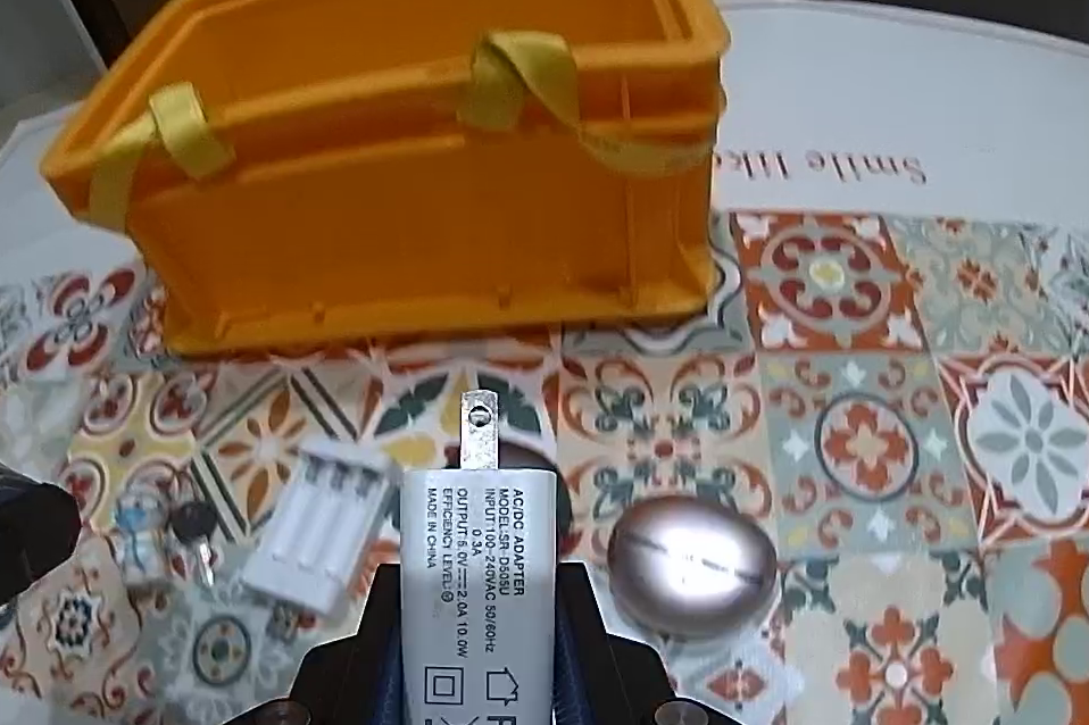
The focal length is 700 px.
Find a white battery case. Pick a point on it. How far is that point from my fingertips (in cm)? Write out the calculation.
Where the fingertips would meet: at (484, 603), depth ≈ 12.9 cm
White battery case: at (321, 524), depth ≈ 29.5 cm
Forward = object depth - fingertip depth = 29.5 - 12.9 = 16.6 cm
Right of the fingertips ≈ -6.9 cm
Down from the fingertips ≈ 1.3 cm
Distance = sqrt(forward^2 + right^2 + down^2) = sqrt(16.6^2 + (-6.9)^2 + 1.3^2) = 18.0 cm
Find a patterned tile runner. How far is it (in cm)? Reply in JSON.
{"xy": [1036, 447], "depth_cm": 25.1}
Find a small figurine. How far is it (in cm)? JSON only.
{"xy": [141, 531], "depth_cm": 29.5}
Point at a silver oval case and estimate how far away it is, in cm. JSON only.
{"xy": [689, 561], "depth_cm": 23.4}
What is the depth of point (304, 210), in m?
0.282
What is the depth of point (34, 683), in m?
0.280
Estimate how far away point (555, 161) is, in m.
0.254
